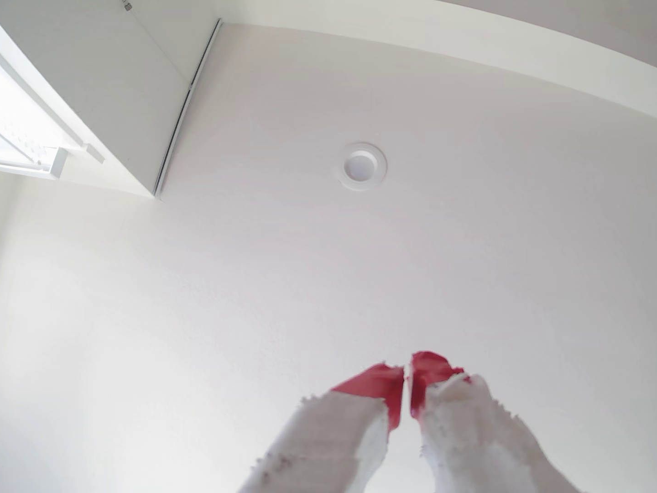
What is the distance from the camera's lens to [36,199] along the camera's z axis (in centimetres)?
95.7

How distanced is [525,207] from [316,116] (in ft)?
1.22

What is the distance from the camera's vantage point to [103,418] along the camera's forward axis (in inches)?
33.23

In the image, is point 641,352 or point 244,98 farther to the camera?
point 244,98

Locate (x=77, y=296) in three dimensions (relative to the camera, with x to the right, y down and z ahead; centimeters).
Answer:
(-44.6, 8.6, 89.8)

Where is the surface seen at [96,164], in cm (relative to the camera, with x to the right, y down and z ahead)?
(-35.8, -12.8, 78.5)

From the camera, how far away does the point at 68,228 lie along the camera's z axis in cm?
93.1

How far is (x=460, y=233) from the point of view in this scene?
84.7 cm

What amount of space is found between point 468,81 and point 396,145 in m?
0.18

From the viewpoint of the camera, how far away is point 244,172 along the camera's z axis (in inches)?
35.78

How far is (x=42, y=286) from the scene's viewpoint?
91.3 centimetres

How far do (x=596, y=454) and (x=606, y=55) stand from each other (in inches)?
26.08

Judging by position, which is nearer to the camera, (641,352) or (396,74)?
(641,352)

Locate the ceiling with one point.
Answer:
[468,214]

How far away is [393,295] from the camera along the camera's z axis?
83.6 cm

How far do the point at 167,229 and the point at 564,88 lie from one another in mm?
729

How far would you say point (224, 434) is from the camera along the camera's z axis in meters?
0.81
